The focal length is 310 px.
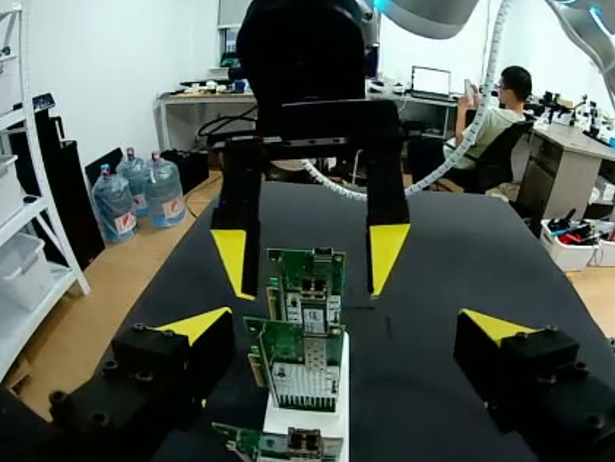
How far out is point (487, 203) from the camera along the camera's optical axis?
631 mm

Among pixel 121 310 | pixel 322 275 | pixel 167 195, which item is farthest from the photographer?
pixel 167 195

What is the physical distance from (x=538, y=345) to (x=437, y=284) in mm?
389

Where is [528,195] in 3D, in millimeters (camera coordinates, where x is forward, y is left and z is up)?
(1712, -1509, 216)

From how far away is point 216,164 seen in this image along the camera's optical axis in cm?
293.8

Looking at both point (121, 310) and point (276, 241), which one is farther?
point (121, 310)

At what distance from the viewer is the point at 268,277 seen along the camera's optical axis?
44.7cm

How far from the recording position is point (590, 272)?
137.2 centimetres

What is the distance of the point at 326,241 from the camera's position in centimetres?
52.1

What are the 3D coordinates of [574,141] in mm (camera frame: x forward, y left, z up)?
(1427, -1797, 569)

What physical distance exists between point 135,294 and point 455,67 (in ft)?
10.452

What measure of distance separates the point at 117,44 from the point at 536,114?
3.165 meters

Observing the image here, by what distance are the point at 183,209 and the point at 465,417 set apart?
2069 millimetres

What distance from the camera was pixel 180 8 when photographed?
223.7 cm

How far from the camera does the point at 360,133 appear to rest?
17.7 centimetres

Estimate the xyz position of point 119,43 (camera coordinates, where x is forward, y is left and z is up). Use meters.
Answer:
(1.736, 1.538, 1.388)

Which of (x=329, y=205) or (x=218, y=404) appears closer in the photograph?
(x=218, y=404)

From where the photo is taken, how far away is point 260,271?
1.510 feet

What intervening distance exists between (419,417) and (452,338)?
0.393 feet

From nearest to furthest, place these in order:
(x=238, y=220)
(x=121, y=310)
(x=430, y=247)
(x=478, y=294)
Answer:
(x=238, y=220) < (x=478, y=294) < (x=430, y=247) < (x=121, y=310)

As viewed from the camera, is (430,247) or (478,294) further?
(430,247)

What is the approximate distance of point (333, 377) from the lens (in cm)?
21.4

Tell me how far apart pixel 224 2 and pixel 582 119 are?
3908mm
